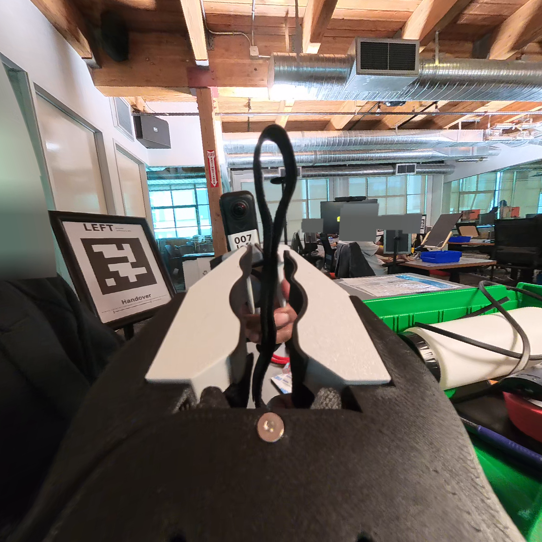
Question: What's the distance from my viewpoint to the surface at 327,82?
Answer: 241cm

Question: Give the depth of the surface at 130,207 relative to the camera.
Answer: 341cm

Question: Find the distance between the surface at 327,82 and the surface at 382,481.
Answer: 318cm

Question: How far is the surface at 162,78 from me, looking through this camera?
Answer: 269cm

